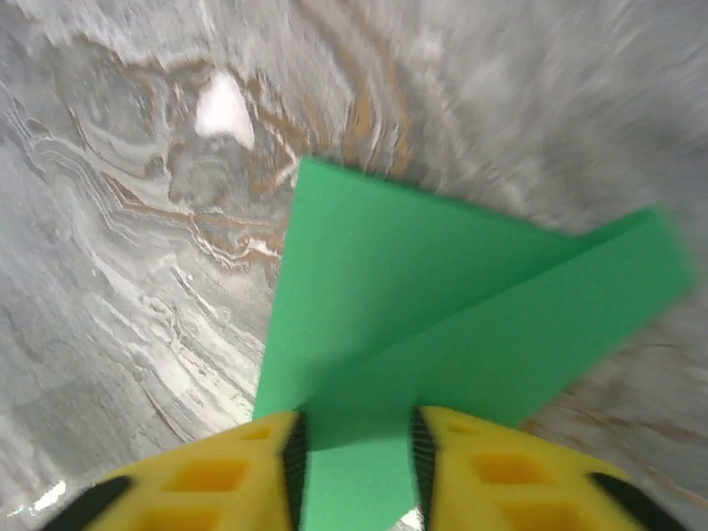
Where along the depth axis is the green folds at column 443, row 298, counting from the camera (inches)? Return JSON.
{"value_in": 3.6}

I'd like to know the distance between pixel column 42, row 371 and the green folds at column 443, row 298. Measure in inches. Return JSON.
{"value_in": 8.0}

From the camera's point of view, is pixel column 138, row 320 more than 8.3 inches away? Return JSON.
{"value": false}

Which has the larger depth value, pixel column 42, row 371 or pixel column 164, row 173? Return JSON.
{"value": "pixel column 42, row 371"}

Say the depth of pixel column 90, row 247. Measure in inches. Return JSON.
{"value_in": 6.2}

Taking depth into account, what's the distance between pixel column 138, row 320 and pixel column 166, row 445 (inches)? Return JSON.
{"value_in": 2.0}

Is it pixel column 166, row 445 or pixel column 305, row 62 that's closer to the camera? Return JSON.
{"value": "pixel column 305, row 62"}

